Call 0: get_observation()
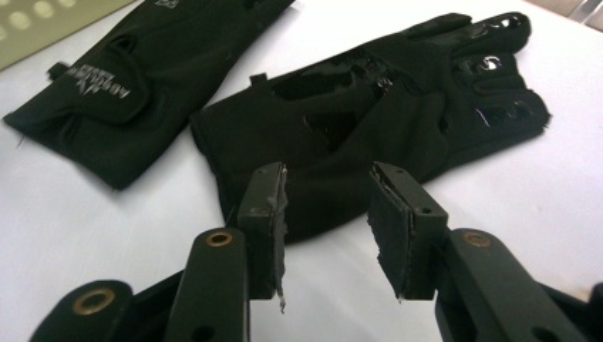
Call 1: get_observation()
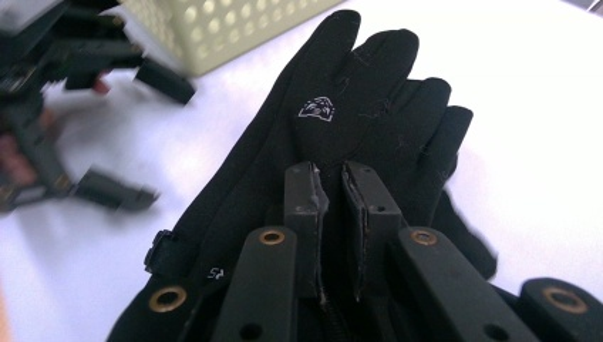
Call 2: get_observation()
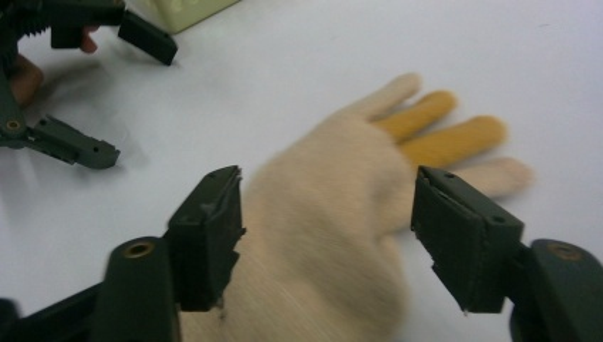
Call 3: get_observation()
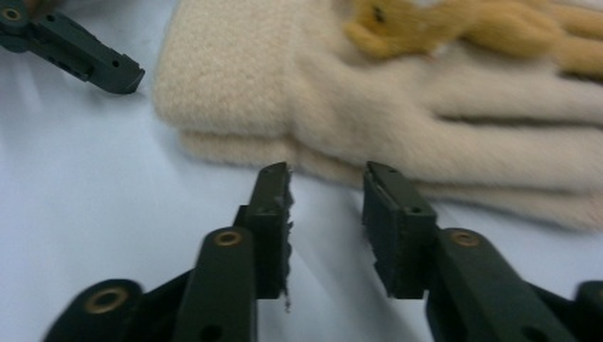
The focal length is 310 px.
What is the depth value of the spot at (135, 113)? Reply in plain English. About 154 millimeters from the camera.
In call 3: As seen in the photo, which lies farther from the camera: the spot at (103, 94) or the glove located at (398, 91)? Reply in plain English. That's the spot at (103, 94).
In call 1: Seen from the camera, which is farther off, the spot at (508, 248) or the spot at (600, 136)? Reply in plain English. The spot at (600, 136).
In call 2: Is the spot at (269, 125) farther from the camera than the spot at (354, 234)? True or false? True.
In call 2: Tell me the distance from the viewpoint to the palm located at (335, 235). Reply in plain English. Depth: 116 millimeters.
